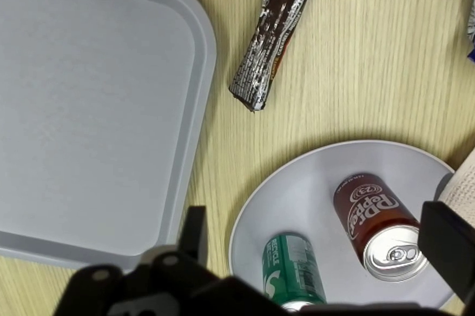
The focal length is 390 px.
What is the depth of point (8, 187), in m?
0.403
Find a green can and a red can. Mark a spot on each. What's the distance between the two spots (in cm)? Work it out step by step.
Green can: pixel (290, 266), depth ≈ 37.1 cm
Red can: pixel (373, 222), depth ≈ 31.5 cm
Difference across the image ≈ 7.6 cm
Depth difference = 37.1 - 31.5 = 5.6 cm
Distance = sqrt(difference across the image^2 + depth difference^2) = sqrt(7.6^2 + 5.6^2) = 9.4 cm
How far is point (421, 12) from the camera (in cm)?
33.7
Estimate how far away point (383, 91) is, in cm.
36.6
